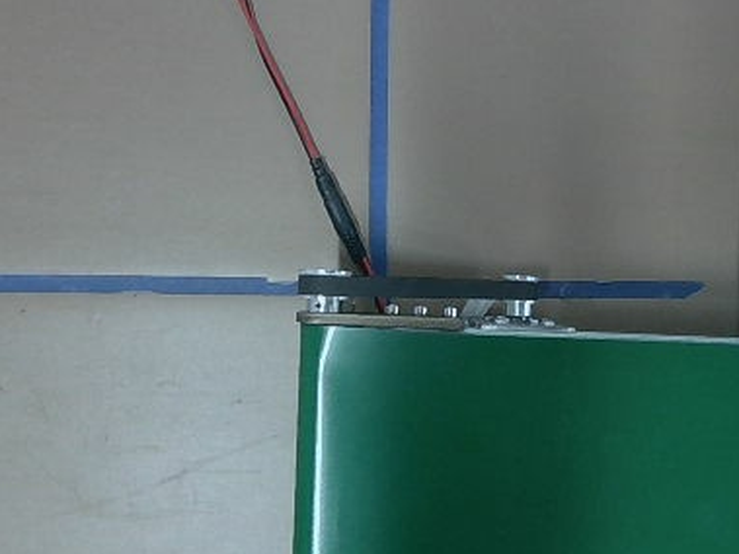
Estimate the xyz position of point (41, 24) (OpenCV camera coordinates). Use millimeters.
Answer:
(-176, -137, 516)

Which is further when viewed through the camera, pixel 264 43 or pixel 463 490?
pixel 264 43

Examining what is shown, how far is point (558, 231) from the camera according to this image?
507 millimetres

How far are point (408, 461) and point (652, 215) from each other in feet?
0.658

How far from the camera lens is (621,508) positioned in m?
0.436

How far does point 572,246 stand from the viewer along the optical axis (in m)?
0.507

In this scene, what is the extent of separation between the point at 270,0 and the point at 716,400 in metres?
0.320

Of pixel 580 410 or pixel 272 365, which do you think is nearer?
pixel 580 410

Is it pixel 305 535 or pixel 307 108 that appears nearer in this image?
pixel 305 535

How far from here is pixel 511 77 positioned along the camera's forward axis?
0.506 metres

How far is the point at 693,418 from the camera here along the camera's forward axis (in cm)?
43.4

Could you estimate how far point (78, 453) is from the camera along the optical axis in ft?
1.711

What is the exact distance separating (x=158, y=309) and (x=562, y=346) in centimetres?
22.6

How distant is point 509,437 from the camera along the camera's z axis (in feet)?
1.435

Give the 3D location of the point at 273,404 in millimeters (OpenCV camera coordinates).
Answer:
(-53, 72, 516)

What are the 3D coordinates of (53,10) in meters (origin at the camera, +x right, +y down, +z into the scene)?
(-0.170, -0.144, 0.516)

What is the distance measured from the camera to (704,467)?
1.424 ft

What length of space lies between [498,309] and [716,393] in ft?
0.392

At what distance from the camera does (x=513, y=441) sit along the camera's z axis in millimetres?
437

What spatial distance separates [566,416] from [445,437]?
0.060 m

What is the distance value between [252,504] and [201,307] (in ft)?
0.376
